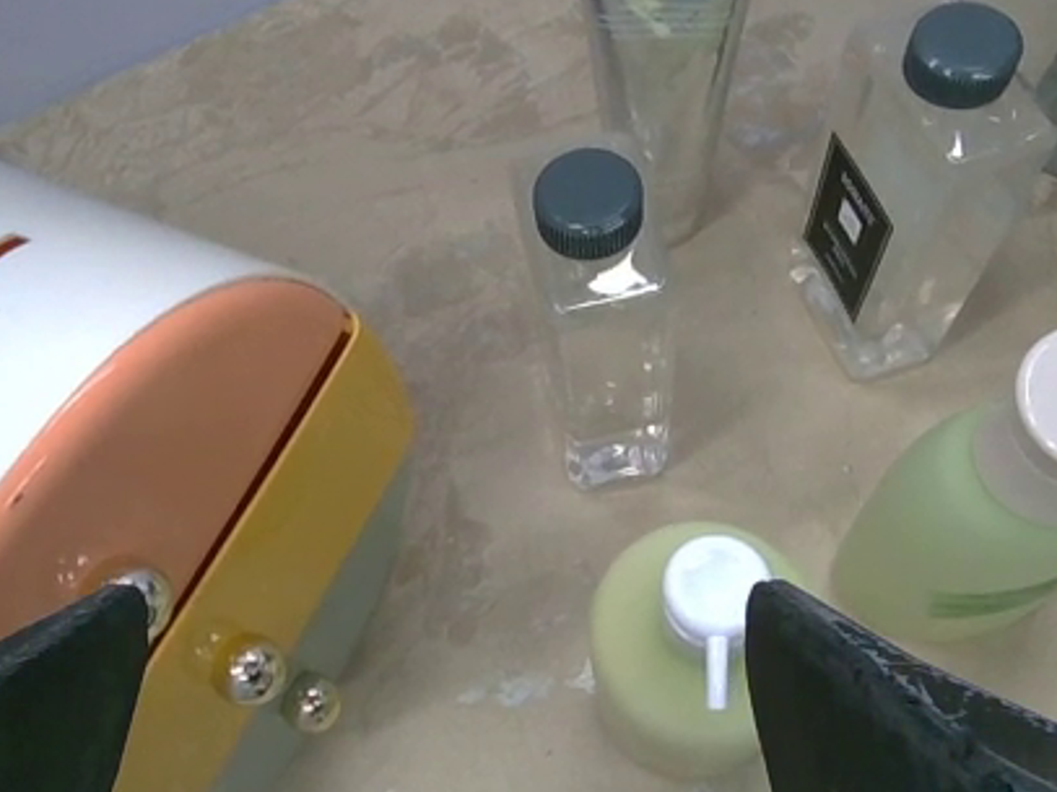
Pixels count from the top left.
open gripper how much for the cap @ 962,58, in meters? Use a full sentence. The true width of the cap @ 962,58 is 0.036m.
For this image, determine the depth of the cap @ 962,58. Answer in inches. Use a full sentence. From where the picture was taken, the cap @ 962,58 is about 12.8in away.
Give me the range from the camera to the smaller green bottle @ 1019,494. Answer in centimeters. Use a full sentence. Looking through the camera, the smaller green bottle @ 1019,494 is about 29.9cm away.
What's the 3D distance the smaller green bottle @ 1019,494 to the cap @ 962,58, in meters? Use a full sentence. As the crow flies, the smaller green bottle @ 1019,494 to the cap @ 962,58 is 0.143m.
